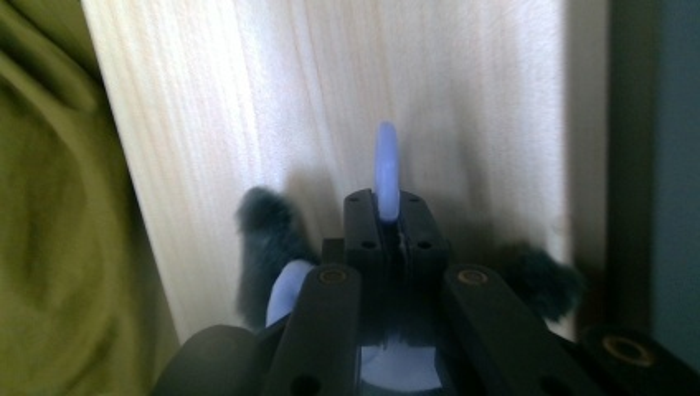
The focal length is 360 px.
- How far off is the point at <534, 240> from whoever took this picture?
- 103 mm
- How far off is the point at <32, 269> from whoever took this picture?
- 209 mm
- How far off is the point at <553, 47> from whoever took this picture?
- 90 mm
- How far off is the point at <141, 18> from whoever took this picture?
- 125 mm
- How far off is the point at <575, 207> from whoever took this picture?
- 97 mm
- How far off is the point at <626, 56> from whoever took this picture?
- 84 mm
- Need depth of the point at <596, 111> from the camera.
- 91 mm
